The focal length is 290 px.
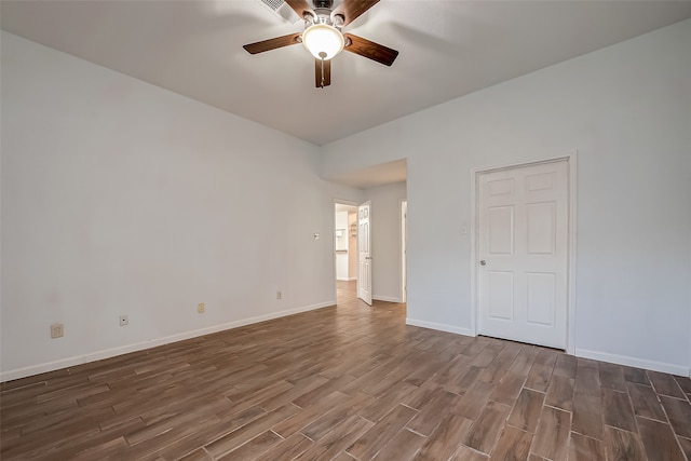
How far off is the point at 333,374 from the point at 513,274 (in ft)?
7.82

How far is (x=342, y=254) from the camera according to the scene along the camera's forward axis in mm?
9852

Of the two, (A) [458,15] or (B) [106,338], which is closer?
(A) [458,15]

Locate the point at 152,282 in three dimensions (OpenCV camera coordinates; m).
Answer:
(-2.24, 0.60, 3.36)

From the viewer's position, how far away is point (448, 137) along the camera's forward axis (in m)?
3.84

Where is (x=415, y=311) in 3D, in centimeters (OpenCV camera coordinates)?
(99, 115, 412)

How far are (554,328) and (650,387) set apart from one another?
860 mm

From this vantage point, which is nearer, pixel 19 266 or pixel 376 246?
pixel 19 266

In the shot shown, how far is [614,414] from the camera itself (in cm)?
198

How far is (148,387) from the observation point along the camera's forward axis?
242 cm

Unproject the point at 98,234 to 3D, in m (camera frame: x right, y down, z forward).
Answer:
(-2.57, 0.04, 3.01)

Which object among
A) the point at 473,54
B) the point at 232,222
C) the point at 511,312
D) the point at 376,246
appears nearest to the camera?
the point at 473,54

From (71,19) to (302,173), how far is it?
3.22 m

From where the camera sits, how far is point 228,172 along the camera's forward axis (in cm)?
410

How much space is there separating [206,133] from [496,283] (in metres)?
4.20

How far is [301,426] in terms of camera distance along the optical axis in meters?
1.87

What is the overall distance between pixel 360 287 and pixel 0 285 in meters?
5.05

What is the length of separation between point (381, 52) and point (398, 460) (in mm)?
2855

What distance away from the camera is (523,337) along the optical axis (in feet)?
11.0

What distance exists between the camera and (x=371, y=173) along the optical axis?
507 cm

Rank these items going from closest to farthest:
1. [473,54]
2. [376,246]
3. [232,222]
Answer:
[473,54], [232,222], [376,246]

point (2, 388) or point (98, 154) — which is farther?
point (98, 154)

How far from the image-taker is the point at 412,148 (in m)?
4.16
